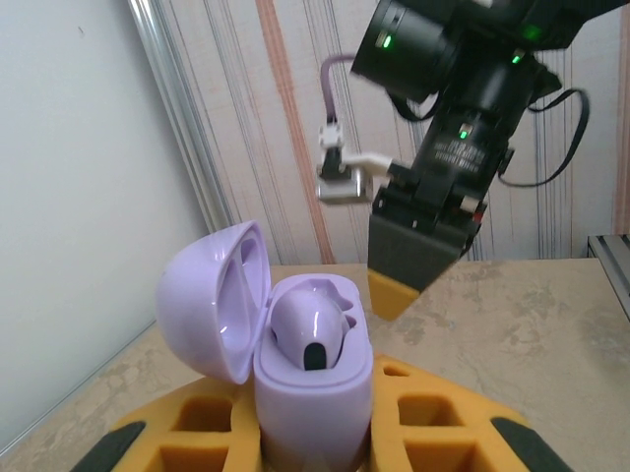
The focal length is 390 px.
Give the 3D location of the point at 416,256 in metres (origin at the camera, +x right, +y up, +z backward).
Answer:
(0.065, -0.014, -0.236)

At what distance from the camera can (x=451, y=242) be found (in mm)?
232

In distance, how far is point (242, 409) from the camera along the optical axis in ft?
0.210

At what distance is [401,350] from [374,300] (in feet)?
0.869

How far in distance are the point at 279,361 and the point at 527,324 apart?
50.5 centimetres

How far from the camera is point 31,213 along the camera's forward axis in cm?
61.2

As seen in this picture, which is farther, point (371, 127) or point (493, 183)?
point (371, 127)

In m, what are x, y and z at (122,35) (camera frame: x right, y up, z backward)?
(-0.385, 0.404, -0.776)

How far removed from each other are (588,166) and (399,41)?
1.642 feet

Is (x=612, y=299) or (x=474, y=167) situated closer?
(x=474, y=167)

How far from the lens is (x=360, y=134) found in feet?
2.304

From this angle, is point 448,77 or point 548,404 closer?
point 448,77

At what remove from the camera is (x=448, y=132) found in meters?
0.259

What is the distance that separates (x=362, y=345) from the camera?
6.5 centimetres

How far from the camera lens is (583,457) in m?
0.317

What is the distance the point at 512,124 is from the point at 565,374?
29.0cm

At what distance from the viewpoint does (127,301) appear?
0.762 metres

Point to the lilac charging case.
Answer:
(315, 383)
